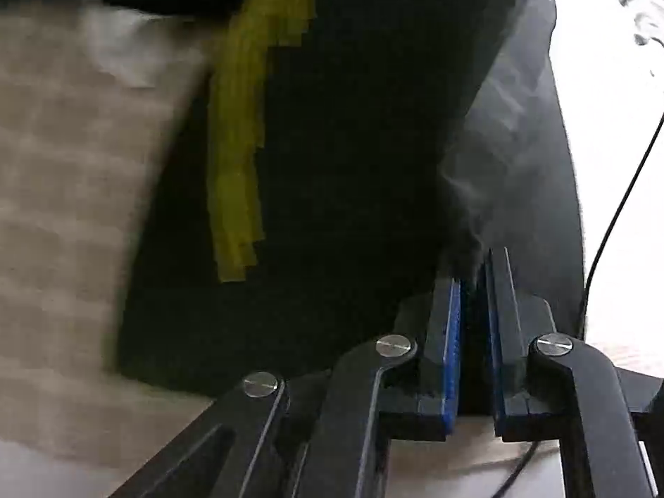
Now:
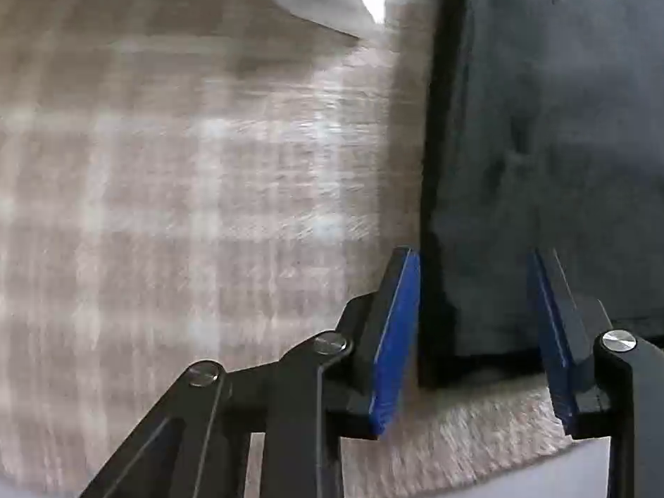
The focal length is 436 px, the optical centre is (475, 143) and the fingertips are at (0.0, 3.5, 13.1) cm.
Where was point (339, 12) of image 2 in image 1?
[123, 66]
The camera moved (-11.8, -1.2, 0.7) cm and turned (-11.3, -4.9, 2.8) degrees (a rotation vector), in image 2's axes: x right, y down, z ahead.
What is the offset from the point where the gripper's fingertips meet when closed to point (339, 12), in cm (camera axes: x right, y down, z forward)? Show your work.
In image 1: (123, 66)
Lens distortion: too large to triangulate
Estimated depth ≈ 16.4 cm
Right of the camera ≈ -5.5 cm
Down from the camera ≈ -5.3 cm
From the fingertips = (right, down, depth) − fingertips = (-5.5, -5.3, 16.4) − (0.0, 3.5, 13.1) = (-5.5, -8.8, 3.3) cm
Would the fingertips close on that exact spot? no
